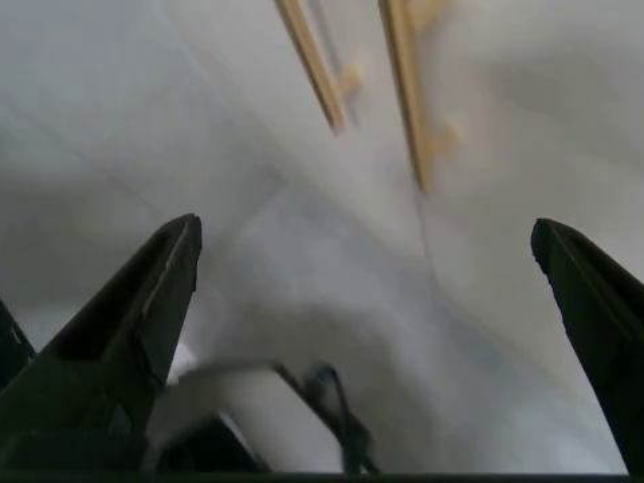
> Estimate the camera's range to the surface at (176, 200). Tell me briefly.
Estimated at 792 mm.
> Camera-to-surface at (61, 212) range? Tell me briefly.
Around 667 mm.
> The surface at (35, 226) from the surface at (61, 212), distance? Answer in a sentence.
I'd say 39 mm.
> How far away does the surface at (506, 456) sit from the point where this was shot? Tell me briefly.
About 667 mm.
> Compare the depth of the surface at (35, 226) and the surface at (411, 370); which is closer to the camera? Answer in a sentence.
The surface at (35, 226) is in front.
> Where along the depth axis is the surface at (51, 325), counting from the camera? Tell me briefly.
Somewhere near 805 mm.
> What's the spatial distance between the surface at (393, 450) and the surface at (51, 325)? Tell me briefly.
Looks like 645 mm.
